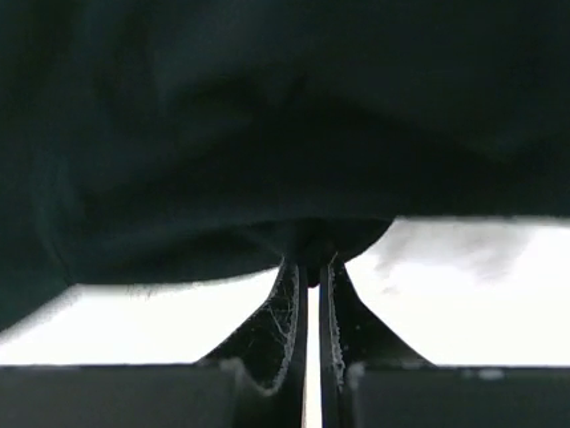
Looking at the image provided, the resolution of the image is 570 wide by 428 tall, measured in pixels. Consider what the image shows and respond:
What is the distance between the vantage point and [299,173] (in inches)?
6.47

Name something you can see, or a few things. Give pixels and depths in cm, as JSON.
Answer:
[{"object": "black hem", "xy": [300, 75], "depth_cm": 15.9}]

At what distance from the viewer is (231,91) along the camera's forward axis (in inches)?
6.58

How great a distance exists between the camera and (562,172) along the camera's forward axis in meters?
0.15

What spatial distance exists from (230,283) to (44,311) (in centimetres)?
9.5

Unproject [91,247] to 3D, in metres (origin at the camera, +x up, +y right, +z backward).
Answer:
(-0.012, -0.072, -0.199)

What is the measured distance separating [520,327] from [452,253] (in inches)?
1.21

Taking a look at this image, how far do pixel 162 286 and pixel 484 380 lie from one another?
184 millimetres

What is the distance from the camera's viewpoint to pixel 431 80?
0.15m

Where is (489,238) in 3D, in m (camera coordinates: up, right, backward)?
(-0.007, 0.060, -0.150)

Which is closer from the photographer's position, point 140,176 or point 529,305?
point 529,305

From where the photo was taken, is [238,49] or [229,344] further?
[238,49]

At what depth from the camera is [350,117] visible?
159mm

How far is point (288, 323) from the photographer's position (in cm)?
9.5

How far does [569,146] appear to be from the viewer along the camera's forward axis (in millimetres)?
144

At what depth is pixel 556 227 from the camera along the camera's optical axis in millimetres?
147

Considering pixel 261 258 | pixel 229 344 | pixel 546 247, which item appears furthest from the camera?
pixel 261 258

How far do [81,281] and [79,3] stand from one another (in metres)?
0.10
